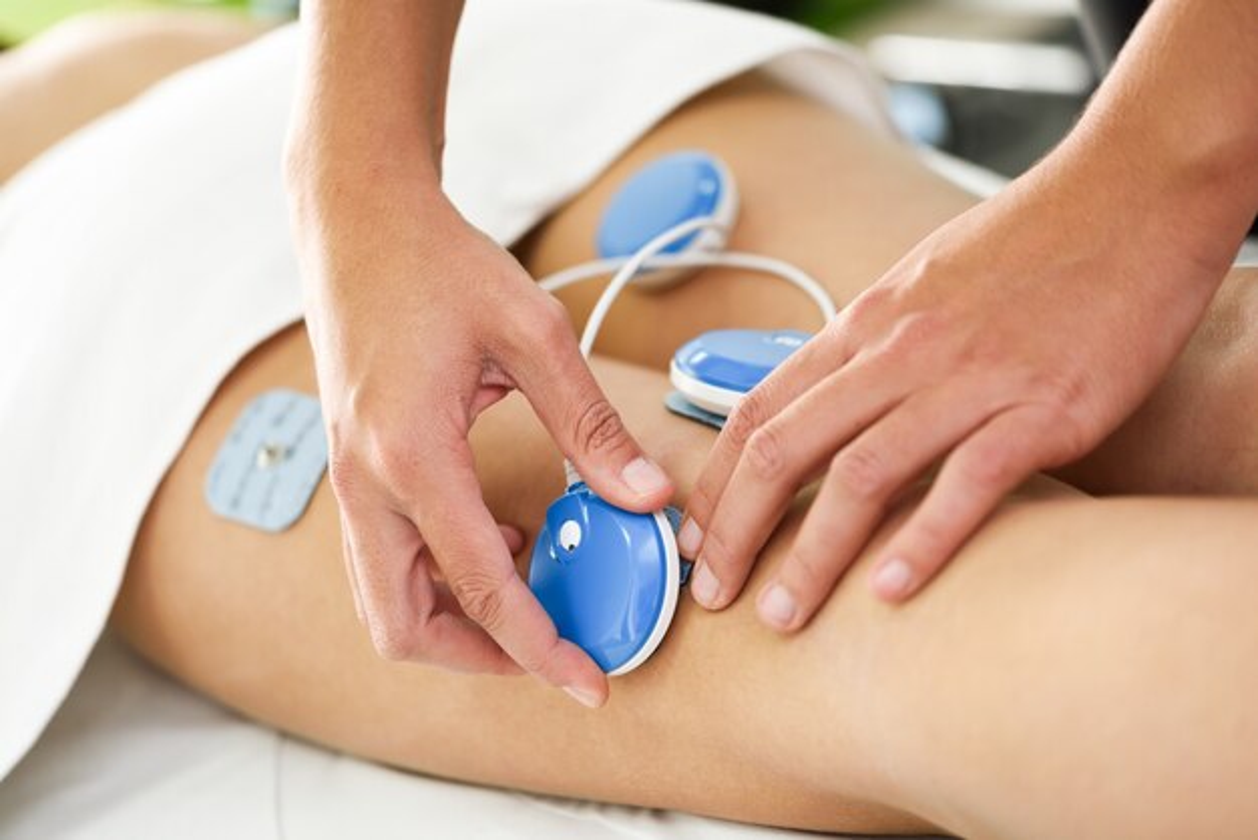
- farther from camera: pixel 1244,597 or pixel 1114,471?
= pixel 1114,471
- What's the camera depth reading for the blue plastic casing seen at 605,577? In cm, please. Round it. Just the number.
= 75
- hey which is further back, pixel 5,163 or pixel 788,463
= pixel 5,163
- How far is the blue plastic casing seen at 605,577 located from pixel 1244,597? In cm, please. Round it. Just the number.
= 20
